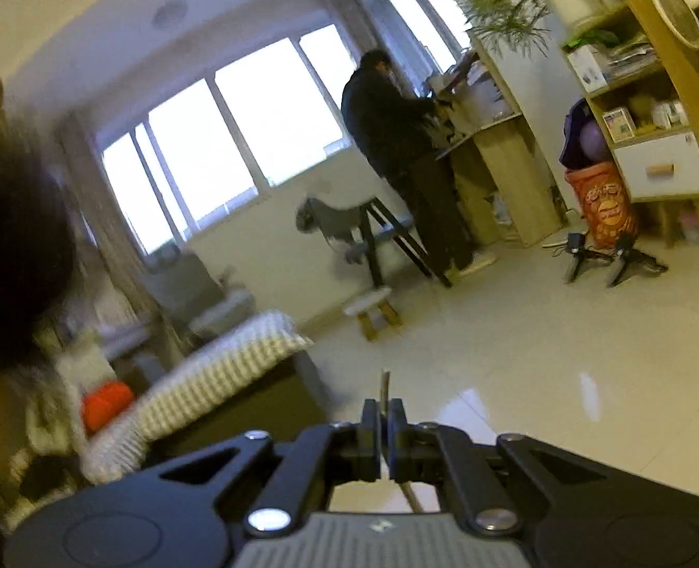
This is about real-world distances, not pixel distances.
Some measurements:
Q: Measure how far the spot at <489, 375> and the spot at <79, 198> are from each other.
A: Roughly 306 cm.
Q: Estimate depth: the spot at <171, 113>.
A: The spot at <171, 113> sits about 268 cm away.
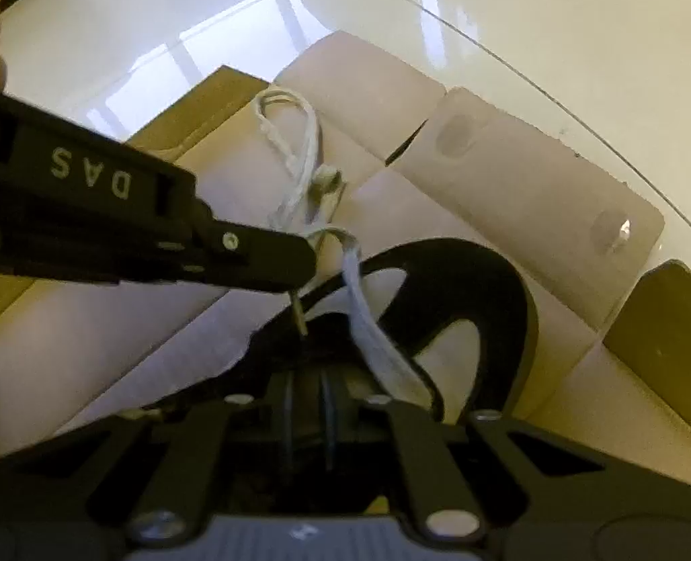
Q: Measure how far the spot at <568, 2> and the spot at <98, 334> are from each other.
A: Roughly 44 cm.
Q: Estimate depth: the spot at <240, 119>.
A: The spot at <240, 119> sits about 35 cm away.
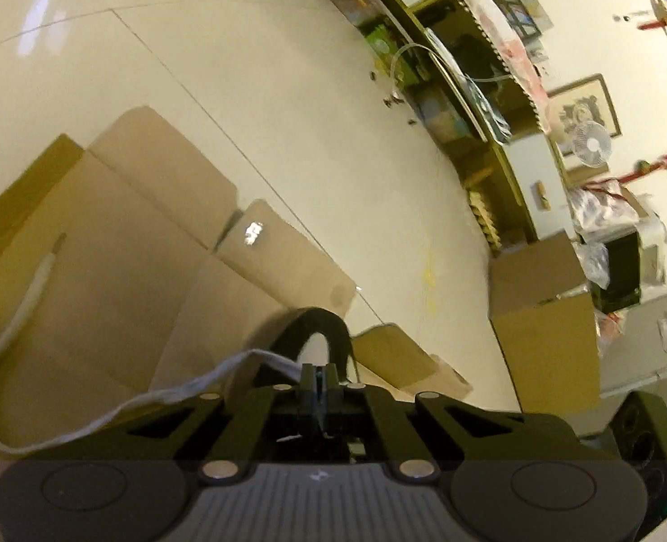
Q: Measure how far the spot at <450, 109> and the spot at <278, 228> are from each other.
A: Roughly 105 cm.
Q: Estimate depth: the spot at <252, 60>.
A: The spot at <252, 60> sits about 39 cm away.
